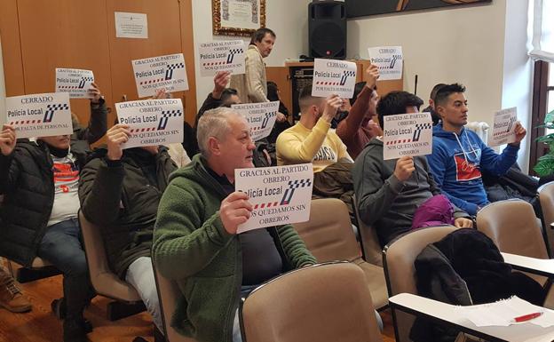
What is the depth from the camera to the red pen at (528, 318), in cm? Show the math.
Edge pixels: (513, 320), (542, 314)
True span parallel to the image plane ≈ 8.5 cm
Span in the image = √((542 - 513)² + (320 - 314)²) = 30 px
Focal length ≈ 520 px
Depth = focal length × true span / span in the image = 520 × 8.5 / 30 = 147.3 cm
